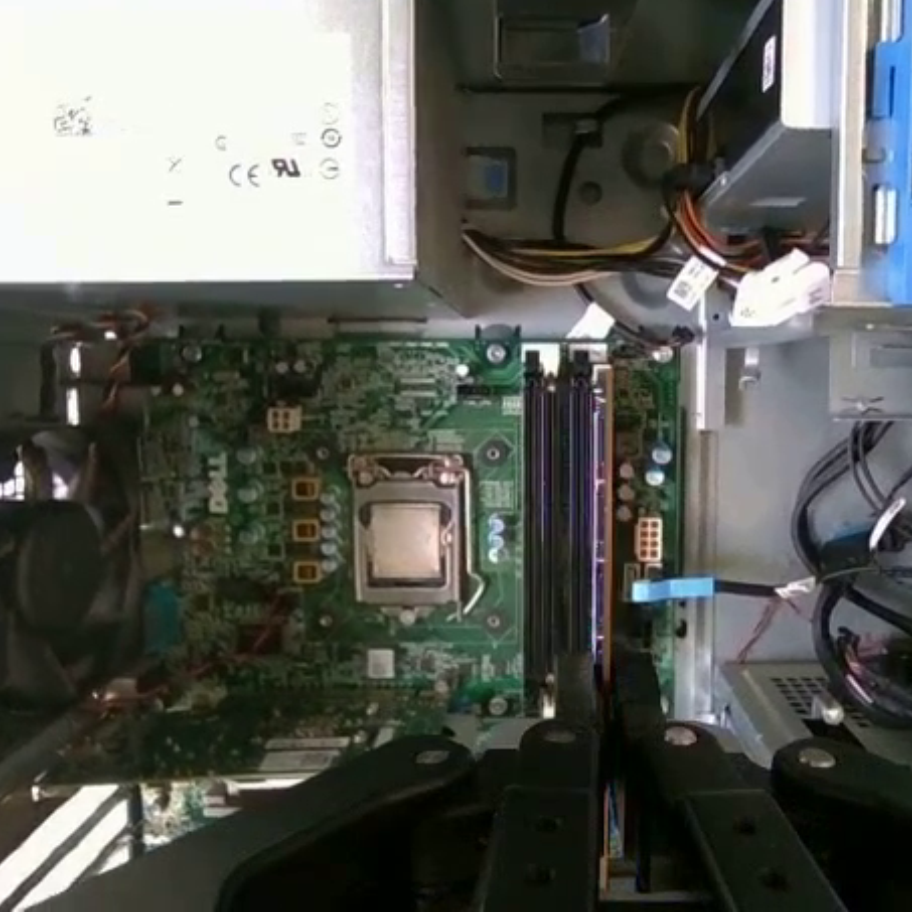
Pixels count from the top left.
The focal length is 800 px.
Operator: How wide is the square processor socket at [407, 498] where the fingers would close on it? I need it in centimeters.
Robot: 4.6 centimeters
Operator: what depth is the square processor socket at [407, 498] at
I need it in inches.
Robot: 13.7 inches
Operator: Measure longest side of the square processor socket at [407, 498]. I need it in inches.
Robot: 2.6 inches
